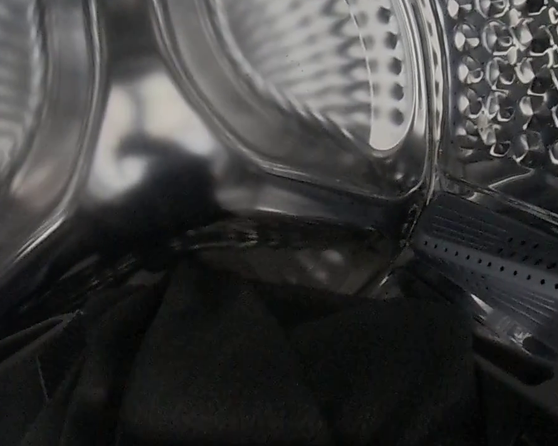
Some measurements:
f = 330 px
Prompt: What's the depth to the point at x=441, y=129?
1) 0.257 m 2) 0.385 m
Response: 1

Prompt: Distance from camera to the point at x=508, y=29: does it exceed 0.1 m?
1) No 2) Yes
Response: 2

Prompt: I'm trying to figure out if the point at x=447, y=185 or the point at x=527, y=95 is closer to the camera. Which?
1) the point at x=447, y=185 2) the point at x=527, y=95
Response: 2

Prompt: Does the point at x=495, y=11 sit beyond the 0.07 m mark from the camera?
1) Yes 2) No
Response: 1

